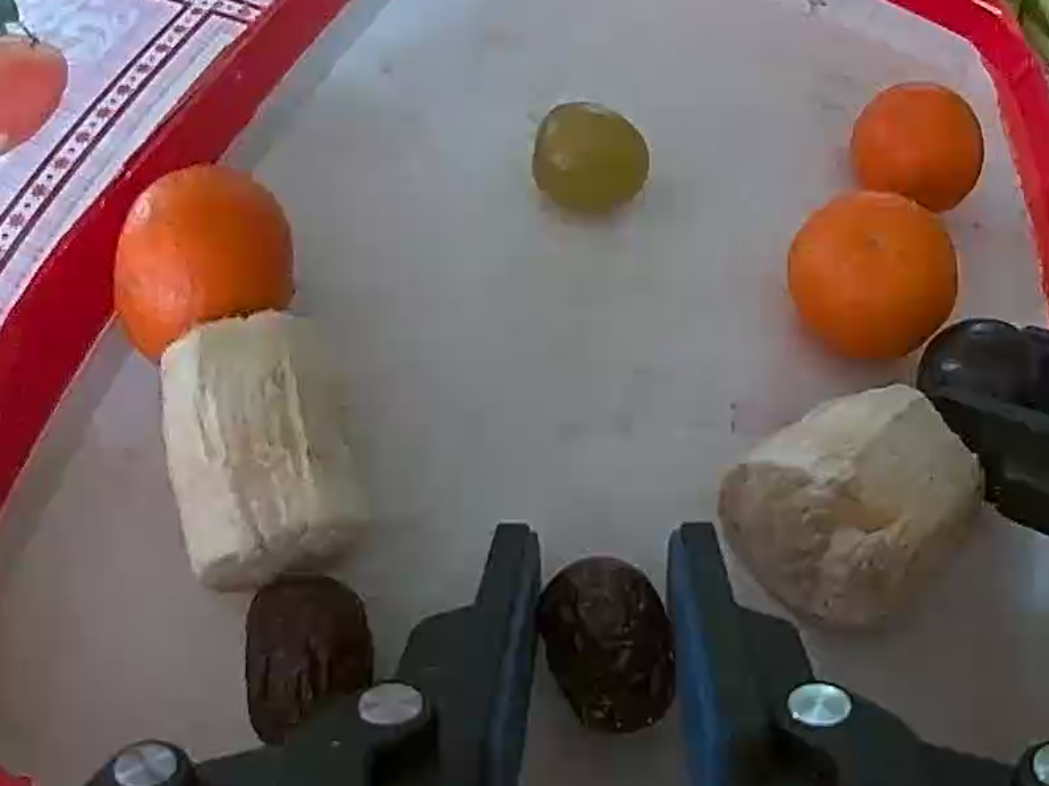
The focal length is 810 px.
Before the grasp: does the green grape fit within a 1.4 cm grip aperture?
no

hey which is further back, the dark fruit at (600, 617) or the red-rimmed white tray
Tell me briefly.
The red-rimmed white tray is the more distant one.

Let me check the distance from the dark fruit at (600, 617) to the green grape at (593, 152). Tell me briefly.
Somewhere around 9.8 cm.

